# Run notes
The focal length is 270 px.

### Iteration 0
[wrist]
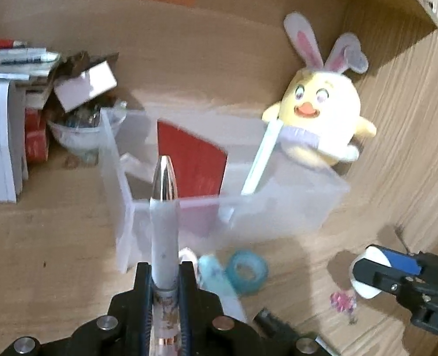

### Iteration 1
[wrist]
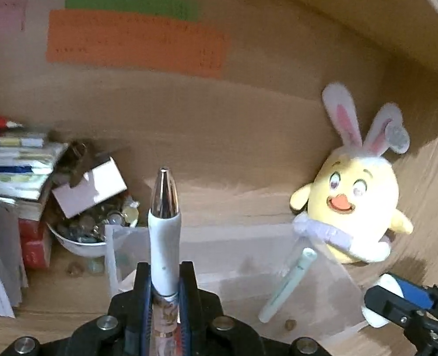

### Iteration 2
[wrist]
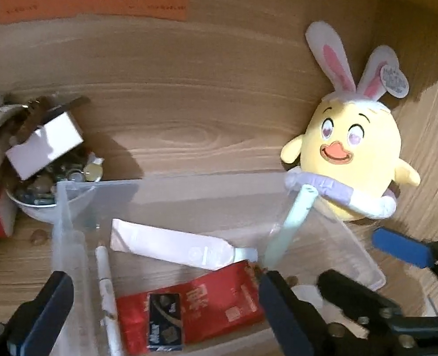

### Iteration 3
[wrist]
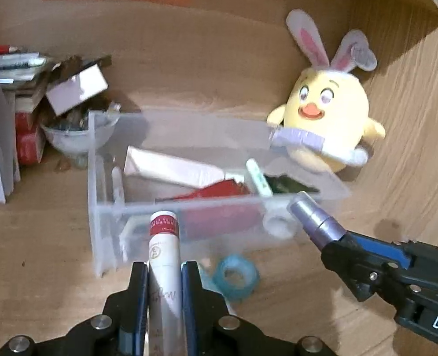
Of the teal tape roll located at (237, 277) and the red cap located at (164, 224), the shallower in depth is the red cap.
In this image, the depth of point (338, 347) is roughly 19.2 cm.
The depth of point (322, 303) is 23.2 cm.
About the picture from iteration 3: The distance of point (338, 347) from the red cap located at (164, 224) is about 19.8 cm.
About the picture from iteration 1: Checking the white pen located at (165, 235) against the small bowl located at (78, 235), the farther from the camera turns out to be the small bowl.
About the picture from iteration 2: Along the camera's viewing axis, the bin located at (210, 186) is 26.5 cm out.
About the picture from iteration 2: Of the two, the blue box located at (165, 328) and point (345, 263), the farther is point (345, 263).
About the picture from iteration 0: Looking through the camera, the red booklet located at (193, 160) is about 18.7 cm away.
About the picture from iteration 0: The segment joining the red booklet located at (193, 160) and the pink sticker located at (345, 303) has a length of 22.2 cm.
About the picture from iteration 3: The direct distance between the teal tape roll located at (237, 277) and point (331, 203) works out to 12.1 cm.
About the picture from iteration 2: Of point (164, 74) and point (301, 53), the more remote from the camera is point (301, 53).
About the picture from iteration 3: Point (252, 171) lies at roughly 36.6 cm from the camera.
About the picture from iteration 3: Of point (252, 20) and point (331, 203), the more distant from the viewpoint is point (252, 20).
